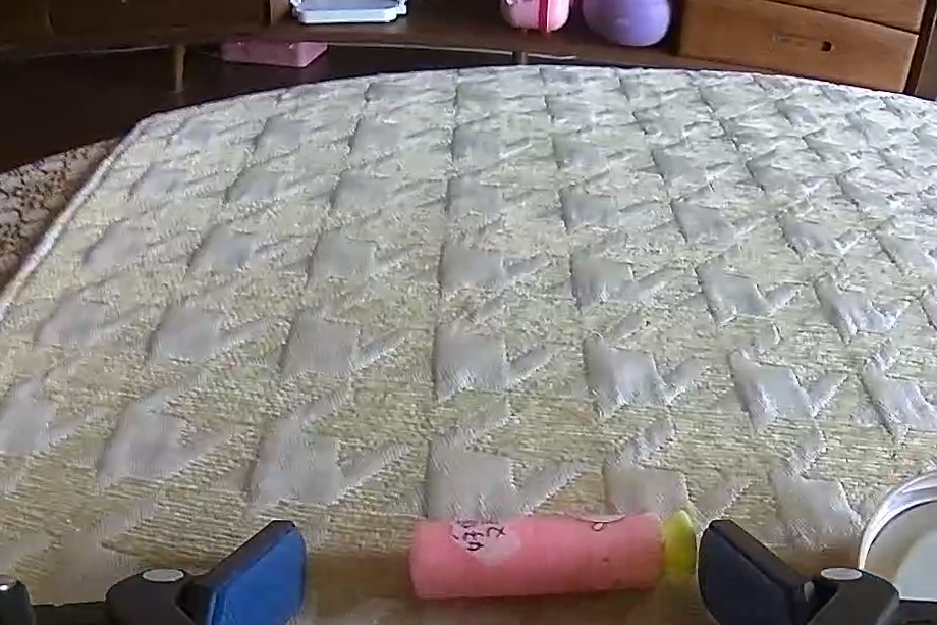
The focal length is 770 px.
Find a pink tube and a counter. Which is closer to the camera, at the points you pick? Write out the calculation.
Pink tube: pixel (538, 556), depth ≈ 15.0 cm
Counter: pixel (614, 243), depth ≈ 26.4 cm
Comparison: 15.0 < 26.4
Closer to the camera: pink tube
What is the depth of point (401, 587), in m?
0.157
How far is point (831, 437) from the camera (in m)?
0.196
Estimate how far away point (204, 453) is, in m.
0.182
